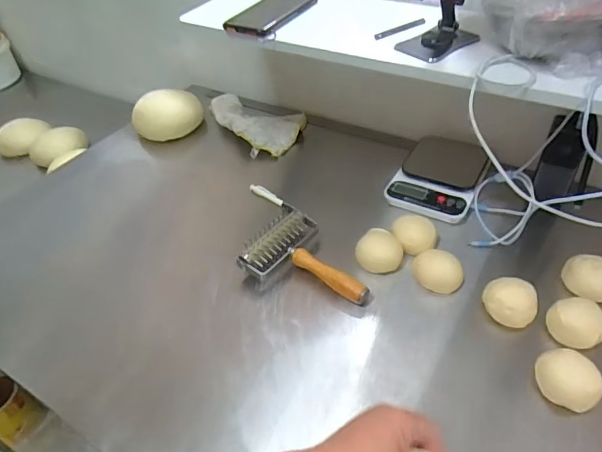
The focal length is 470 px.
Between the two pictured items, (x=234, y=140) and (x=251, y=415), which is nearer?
(x=251, y=415)

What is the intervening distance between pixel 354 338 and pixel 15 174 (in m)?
1.067

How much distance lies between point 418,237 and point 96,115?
1490 mm

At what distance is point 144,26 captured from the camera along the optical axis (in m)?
1.497

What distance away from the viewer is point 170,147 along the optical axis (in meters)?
0.965

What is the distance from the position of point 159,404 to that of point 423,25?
619 mm

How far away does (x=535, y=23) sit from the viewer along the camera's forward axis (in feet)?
1.618

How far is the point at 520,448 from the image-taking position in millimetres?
474

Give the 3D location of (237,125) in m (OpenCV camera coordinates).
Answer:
(-0.122, -0.193, 0.899)

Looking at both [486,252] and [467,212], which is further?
[467,212]

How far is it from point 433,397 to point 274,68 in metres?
0.741

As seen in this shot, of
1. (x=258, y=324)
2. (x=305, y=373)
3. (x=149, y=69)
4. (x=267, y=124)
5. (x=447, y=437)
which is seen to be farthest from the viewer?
(x=149, y=69)

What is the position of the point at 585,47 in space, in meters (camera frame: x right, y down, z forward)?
(0.316, -0.197, 0.508)

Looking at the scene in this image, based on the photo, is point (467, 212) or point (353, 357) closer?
point (353, 357)

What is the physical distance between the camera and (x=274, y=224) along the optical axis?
68.6cm

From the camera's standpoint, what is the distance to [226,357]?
58.3 centimetres

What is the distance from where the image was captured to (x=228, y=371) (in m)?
0.567

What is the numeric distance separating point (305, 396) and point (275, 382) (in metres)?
0.039

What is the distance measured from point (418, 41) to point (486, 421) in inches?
18.61

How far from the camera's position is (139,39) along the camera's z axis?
5.035 feet

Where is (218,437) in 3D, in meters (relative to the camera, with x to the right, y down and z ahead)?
(-0.089, 0.229, 0.508)

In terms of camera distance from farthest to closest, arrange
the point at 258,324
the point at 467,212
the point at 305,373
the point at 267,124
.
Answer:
the point at 267,124 > the point at 467,212 > the point at 258,324 > the point at 305,373

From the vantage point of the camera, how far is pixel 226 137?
0.962 metres
